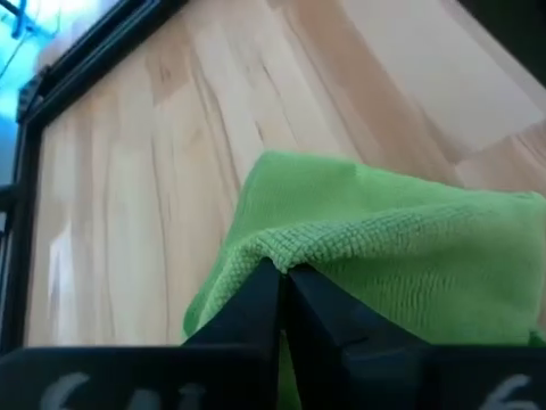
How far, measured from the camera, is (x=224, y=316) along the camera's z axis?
6.8 centimetres

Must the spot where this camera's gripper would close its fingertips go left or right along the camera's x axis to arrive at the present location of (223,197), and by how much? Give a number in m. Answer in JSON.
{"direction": "left", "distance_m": 0.036}

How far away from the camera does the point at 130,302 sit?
10.25 inches

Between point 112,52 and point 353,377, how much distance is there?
43.3 centimetres

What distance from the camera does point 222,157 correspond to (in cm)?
26.6

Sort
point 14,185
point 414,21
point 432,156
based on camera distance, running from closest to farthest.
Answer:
point 432,156
point 414,21
point 14,185

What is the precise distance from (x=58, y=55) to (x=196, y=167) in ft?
1.175

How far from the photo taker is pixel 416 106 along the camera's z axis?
0.207 meters

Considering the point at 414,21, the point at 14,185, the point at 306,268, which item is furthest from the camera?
the point at 14,185

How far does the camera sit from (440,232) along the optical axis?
0.398 ft

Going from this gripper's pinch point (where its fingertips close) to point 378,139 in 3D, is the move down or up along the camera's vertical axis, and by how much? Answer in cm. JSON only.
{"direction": "up", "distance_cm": 5.7}

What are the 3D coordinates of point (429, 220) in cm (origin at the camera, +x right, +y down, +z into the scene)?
(4.9, 0.5, 11.9)

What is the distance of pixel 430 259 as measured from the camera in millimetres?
122

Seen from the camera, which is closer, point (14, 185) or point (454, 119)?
point (454, 119)

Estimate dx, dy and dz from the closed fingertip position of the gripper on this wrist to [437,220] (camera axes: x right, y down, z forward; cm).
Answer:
(5.1, -1.5, 1.1)

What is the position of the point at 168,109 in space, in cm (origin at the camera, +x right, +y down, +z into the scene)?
(-9.3, -8.4, 32.2)

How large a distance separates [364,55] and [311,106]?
45 millimetres

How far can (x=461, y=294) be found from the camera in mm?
129

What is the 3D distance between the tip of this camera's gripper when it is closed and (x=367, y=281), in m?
0.027

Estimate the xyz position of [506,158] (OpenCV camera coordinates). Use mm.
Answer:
(106, -21, 176)

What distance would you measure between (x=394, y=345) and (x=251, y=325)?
0.92 inches

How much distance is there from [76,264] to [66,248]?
0.028 m

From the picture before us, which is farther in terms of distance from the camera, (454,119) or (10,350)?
(10,350)

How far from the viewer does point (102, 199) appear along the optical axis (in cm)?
32.4

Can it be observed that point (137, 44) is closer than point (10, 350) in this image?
No

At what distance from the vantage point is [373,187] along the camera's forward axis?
172 mm

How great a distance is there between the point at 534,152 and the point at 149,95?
30.4cm
